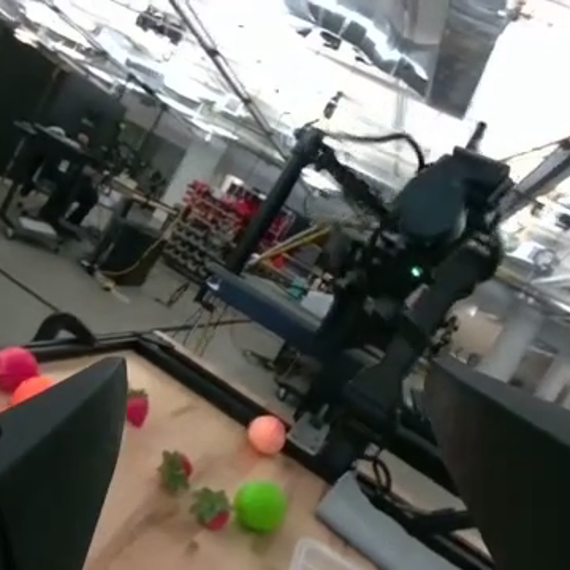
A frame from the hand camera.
> if the hand moves 50cm straight ahead, does it still fall short of the red toy strawberry seen at (212, 507)
True or false?
False.
> Looking at this wrist-camera photo, should the end effector go up or down to be pointed right at the red toy strawberry seen at (212, 507)?
down
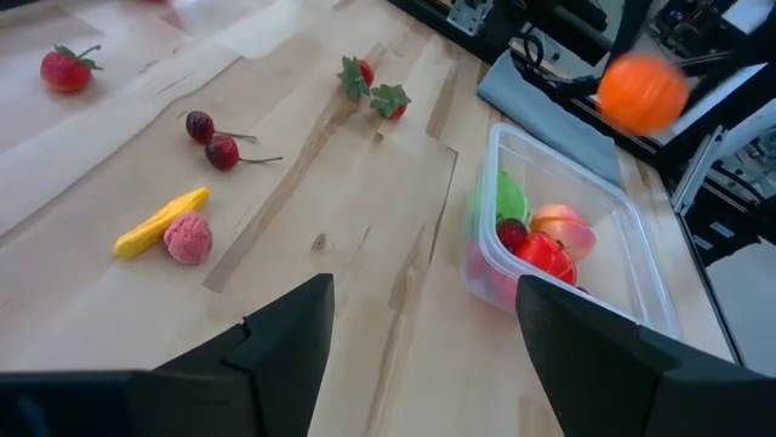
> if the hand moves 10cm straight ahead, does it still fall short of the large red strawberry seen at (357, 74)
True or false?
True.
> Looking at this wrist-camera photo, should the end effector go up or down to be pointed right at the dark red berry seen at (200, 128)?
up
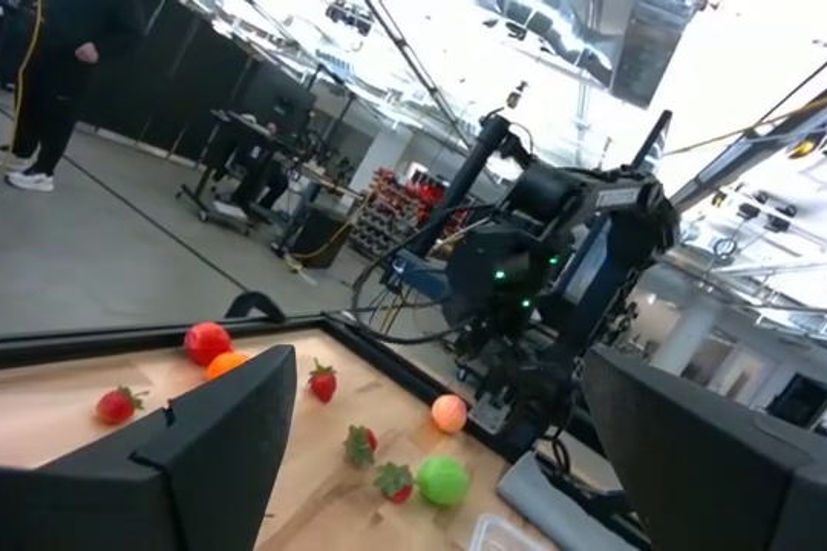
> if the hand moves 46cm straight ahead, does it still fall short of the red toy strawberry seen at (395, 481)
True or false?
False.
> Looking at this wrist-camera photo, should the end effector go up or down to be pointed right at the red toy strawberry seen at (395, 481)?
down
